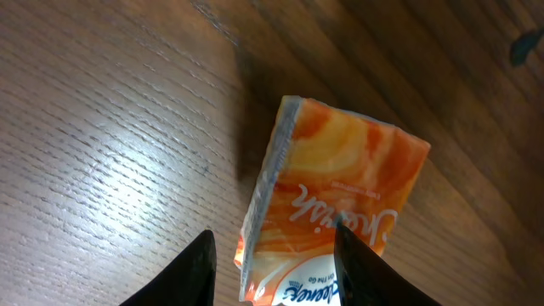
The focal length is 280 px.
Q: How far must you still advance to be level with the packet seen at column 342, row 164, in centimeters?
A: ~1.1 cm
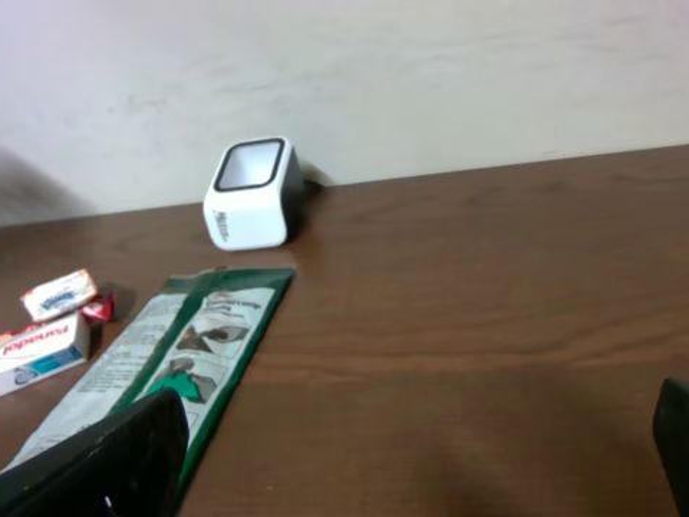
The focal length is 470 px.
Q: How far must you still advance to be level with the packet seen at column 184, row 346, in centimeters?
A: ~22.5 cm
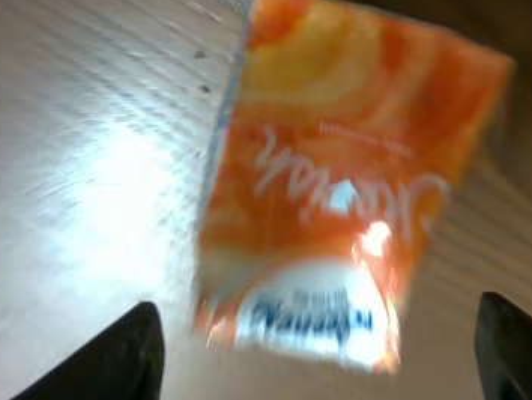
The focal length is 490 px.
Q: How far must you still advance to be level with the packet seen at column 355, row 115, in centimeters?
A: ~1.8 cm
